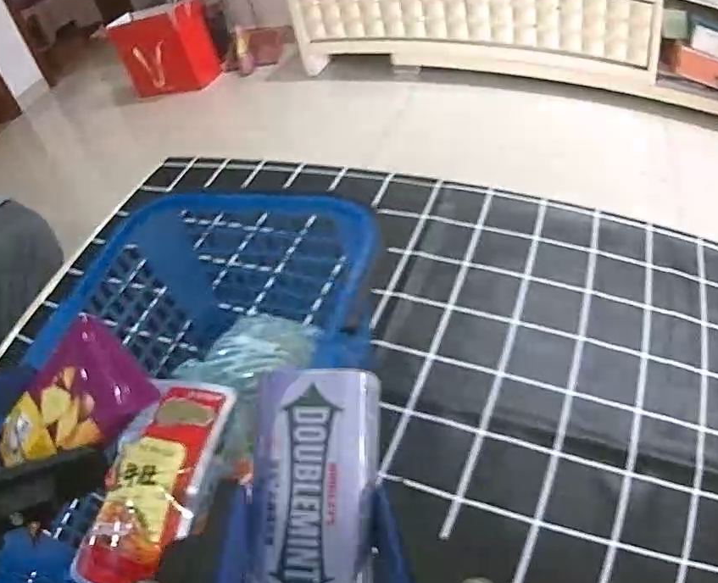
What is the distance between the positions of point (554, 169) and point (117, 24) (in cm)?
165.1

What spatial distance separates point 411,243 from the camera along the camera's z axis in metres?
0.442

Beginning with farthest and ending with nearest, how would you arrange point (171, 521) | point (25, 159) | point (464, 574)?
point (25, 159)
point (171, 521)
point (464, 574)

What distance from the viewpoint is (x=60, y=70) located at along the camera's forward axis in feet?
9.097

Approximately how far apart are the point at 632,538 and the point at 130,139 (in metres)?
1.910

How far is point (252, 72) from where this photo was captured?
1.877m

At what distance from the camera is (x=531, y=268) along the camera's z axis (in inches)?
15.94

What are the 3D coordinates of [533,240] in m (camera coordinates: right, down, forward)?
(0.148, -0.046, 0.425)

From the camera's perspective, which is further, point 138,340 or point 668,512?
point 138,340

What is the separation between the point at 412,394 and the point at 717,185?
1.209m

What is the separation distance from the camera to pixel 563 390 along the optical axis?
1.077ft

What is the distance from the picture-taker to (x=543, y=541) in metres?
0.263

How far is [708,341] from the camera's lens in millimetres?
332

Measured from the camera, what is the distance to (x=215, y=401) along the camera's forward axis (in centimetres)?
19.0

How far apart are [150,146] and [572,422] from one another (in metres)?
1.684

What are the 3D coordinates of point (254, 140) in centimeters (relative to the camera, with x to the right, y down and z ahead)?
(-30.5, -46.3, 150.6)

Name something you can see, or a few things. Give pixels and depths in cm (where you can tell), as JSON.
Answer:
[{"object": "basket", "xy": [224, 219]}, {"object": "purple Doublemint bottle", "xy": [313, 524], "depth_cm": 10.7}, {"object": "red snack pack", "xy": [156, 481], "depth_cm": 16.2}, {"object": "pale blue packet", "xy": [262, 346], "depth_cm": 31.2}]

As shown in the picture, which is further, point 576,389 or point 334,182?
point 334,182
